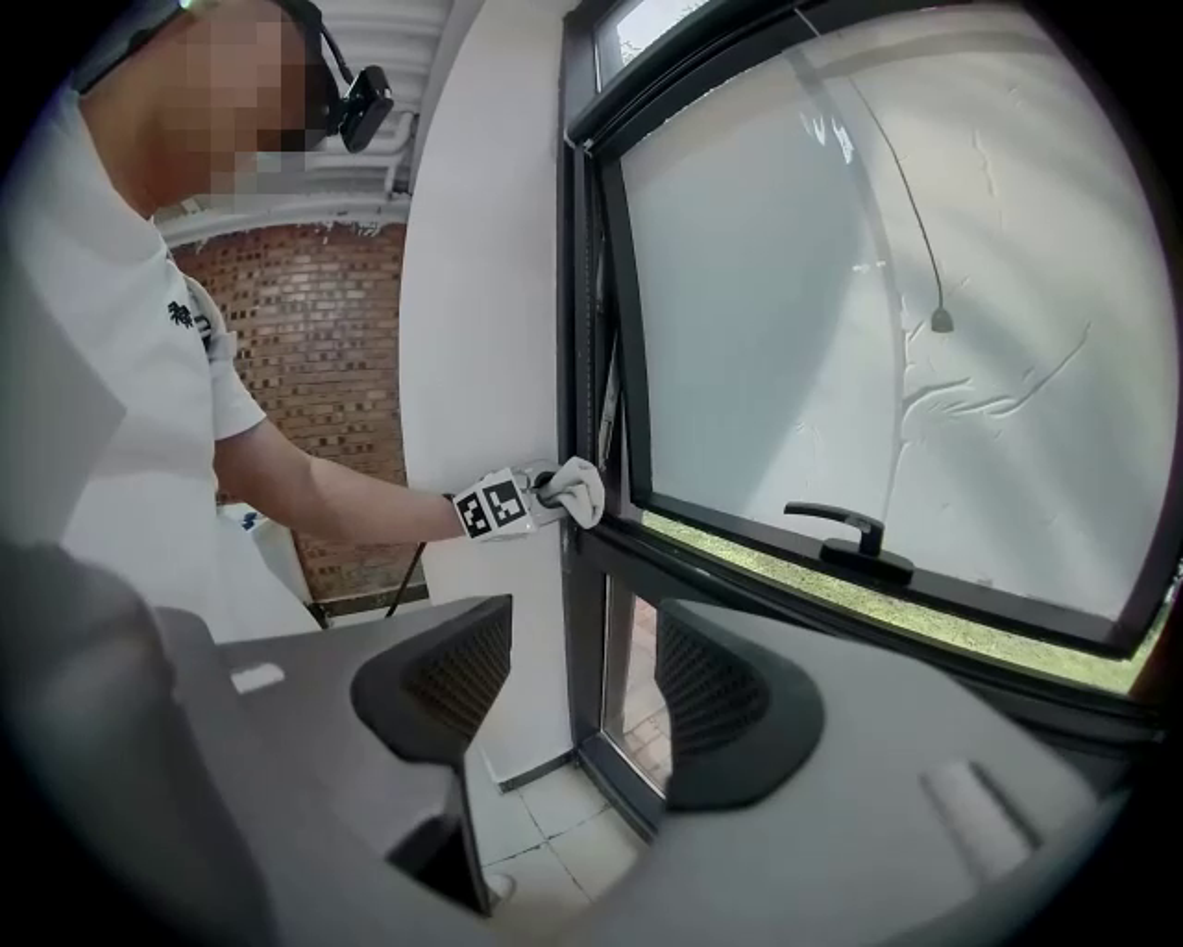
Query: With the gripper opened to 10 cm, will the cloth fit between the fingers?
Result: yep
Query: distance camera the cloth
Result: about 40.0 cm
